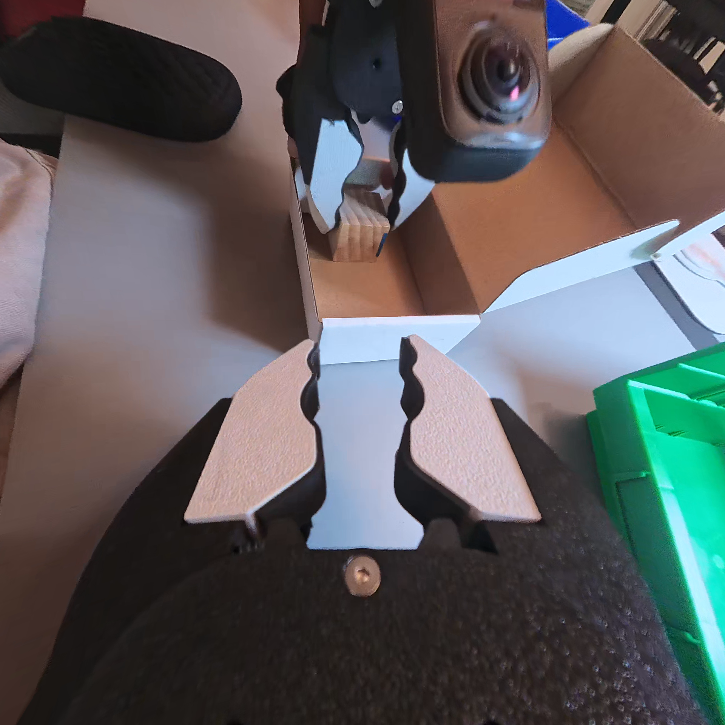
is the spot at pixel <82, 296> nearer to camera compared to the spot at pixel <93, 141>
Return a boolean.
true
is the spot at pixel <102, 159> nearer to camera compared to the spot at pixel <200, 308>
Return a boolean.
false
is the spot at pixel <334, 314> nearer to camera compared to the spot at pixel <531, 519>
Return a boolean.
false
